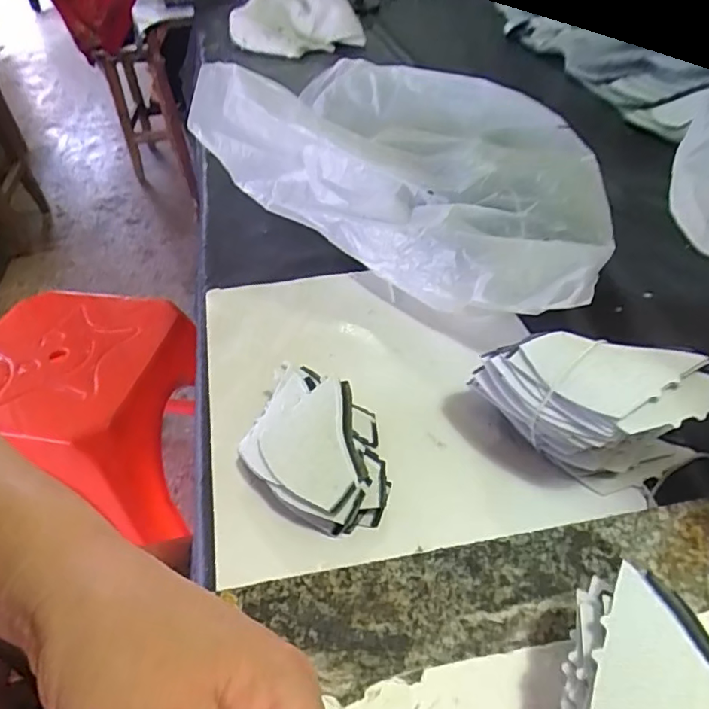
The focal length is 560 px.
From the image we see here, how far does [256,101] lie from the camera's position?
1.836 feet

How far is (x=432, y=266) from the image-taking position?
1.447 feet

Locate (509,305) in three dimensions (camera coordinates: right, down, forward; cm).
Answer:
(11.0, -3.5, 39.7)

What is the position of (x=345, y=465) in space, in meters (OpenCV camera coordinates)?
(-0.005, 0.066, 0.330)

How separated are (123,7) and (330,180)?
1.748 m

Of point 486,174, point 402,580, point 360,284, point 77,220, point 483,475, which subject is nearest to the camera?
point 402,580

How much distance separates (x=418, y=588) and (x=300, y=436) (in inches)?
4.60

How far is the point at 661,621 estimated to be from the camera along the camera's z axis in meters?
0.215

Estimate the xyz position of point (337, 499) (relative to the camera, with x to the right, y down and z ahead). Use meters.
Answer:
(-0.010, 0.083, 0.318)

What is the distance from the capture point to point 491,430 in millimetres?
382

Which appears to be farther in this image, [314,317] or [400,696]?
[314,317]

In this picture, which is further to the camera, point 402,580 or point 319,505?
point 319,505

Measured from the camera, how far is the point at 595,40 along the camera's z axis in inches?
32.75

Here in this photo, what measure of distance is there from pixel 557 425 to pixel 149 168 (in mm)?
2527

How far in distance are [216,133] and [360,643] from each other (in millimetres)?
524

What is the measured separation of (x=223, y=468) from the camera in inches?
14.49

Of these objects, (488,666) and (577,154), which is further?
(577,154)

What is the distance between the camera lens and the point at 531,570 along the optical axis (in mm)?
282

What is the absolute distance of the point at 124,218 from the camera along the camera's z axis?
2169mm

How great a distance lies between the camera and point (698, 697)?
0.196 metres

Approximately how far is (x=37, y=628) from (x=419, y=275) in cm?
34.8

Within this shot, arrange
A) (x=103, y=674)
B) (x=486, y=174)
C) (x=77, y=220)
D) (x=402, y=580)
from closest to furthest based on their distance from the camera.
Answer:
(x=103, y=674) → (x=402, y=580) → (x=486, y=174) → (x=77, y=220)

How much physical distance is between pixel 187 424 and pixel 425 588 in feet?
3.807
